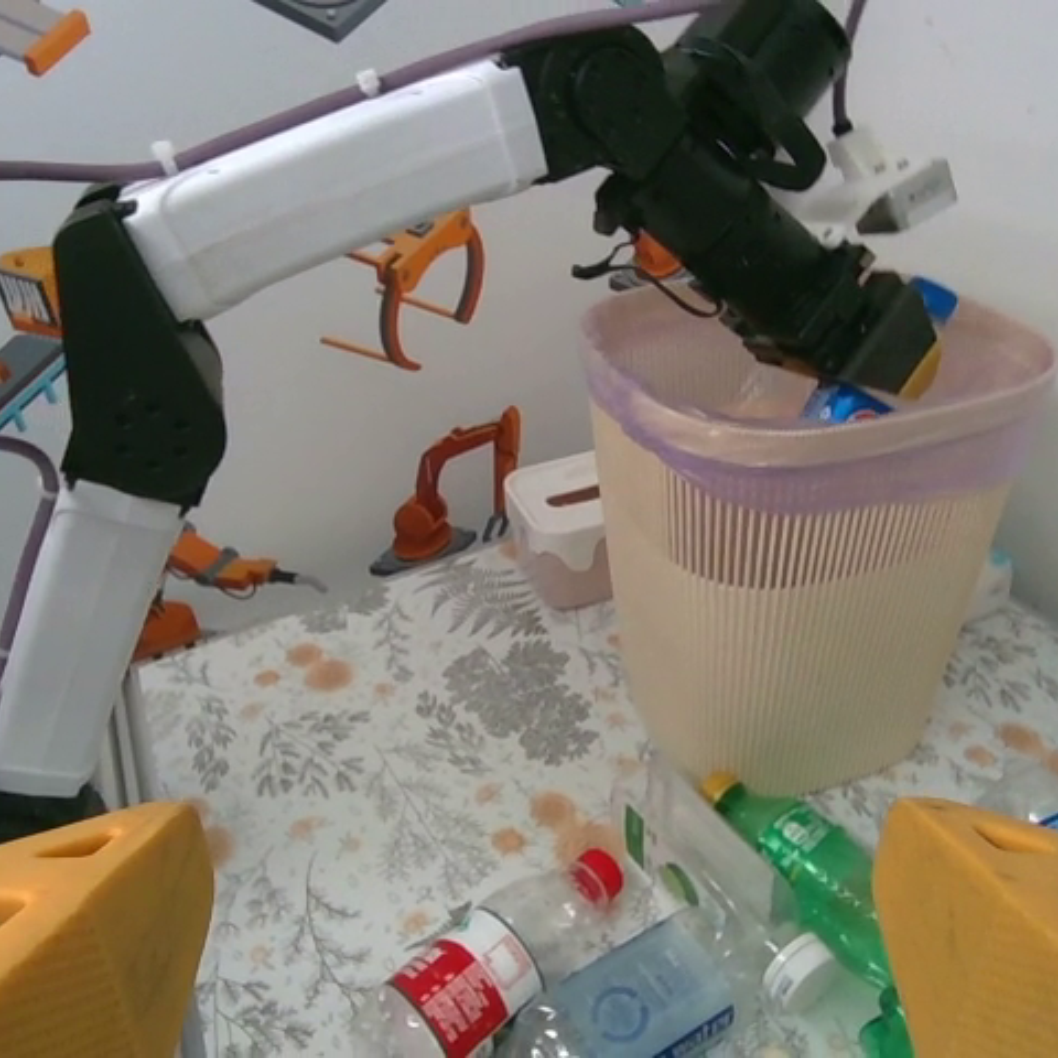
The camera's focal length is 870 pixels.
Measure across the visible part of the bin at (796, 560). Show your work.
Real size ≈ 22.5 cm
Opposite edges: (606, 537), (987, 550)
Apparent size = √((987 - 606)² + (550 - 537)²) = 381 px
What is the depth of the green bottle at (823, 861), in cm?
51.8
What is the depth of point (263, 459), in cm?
81.8
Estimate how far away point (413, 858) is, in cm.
58.3
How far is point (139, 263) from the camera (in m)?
0.359
